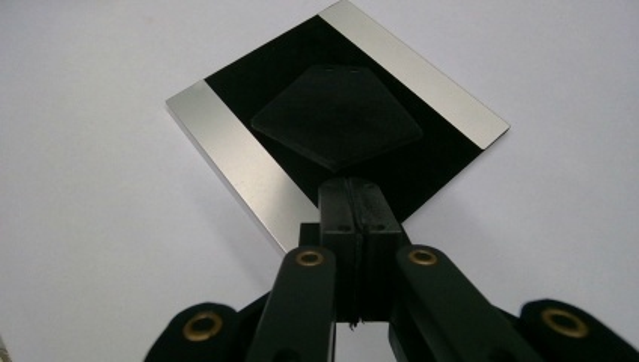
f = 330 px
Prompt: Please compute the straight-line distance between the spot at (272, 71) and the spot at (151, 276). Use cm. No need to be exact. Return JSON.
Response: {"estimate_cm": 15}

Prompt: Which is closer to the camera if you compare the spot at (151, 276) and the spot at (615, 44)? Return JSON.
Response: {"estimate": "spot at (151, 276)"}

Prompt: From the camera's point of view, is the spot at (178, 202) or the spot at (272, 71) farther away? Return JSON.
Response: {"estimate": "spot at (272, 71)"}

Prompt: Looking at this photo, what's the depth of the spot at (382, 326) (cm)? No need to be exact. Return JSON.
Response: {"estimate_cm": 16}

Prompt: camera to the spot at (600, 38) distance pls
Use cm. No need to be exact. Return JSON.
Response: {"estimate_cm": 25}

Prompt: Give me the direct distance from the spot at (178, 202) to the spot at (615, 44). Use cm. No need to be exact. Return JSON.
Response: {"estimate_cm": 33}

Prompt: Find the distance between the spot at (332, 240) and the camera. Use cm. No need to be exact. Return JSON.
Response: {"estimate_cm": 8}

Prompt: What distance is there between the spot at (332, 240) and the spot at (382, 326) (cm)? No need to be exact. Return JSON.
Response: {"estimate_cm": 11}

